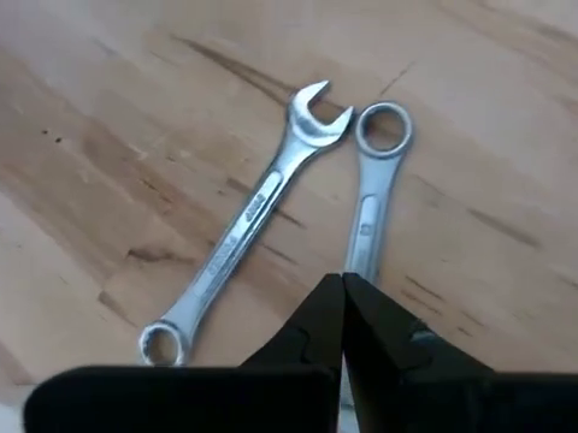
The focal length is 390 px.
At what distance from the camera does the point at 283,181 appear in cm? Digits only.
14
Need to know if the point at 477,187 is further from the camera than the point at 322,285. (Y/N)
Y.
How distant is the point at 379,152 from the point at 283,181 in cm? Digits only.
4
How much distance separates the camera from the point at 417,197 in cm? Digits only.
13
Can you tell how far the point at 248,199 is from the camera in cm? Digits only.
14
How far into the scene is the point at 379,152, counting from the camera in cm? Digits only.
13
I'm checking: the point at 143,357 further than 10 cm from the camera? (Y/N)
Y.
